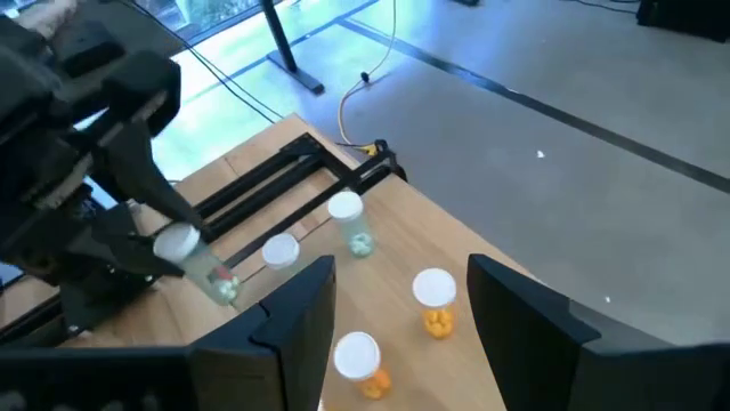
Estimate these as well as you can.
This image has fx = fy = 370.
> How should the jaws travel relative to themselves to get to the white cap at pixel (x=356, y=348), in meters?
0.020 left, then 0.097 down, then 0.076 forward
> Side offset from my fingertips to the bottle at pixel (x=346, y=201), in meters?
0.031 left
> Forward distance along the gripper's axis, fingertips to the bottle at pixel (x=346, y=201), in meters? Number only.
0.176
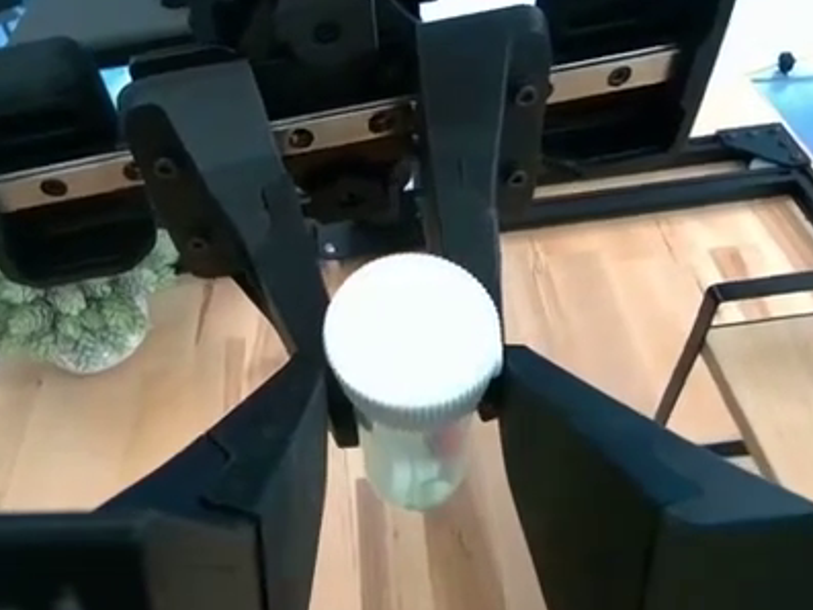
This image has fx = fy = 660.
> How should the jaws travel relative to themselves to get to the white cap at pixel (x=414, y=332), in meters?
0.002 left, then 0.010 up, then 0.005 back
